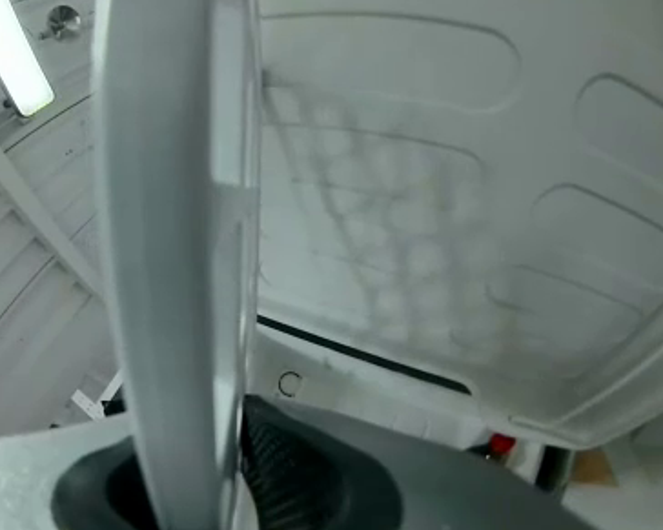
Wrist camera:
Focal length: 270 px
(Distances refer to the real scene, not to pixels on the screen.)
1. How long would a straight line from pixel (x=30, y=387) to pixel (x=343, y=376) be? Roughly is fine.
Going straight from pixel (x=30, y=387) to pixel (x=343, y=376) covers 2.17 m.
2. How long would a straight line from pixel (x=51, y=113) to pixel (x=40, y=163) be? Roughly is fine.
Going straight from pixel (x=51, y=113) to pixel (x=40, y=163) covers 0.31 m.
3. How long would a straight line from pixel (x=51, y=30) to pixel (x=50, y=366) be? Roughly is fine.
Going straight from pixel (x=51, y=30) to pixel (x=50, y=366) covers 2.13 m.
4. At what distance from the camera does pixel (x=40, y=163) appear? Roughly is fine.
Pixel (x=40, y=163) is at a depth of 0.91 m.
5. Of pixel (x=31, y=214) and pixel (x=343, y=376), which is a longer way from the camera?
Of pixel (x=31, y=214) and pixel (x=343, y=376), the more distant from the viewpoint is pixel (x=31, y=214).
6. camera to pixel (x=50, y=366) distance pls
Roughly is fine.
Pixel (x=50, y=366) has a depth from the camera of 1.19 m.
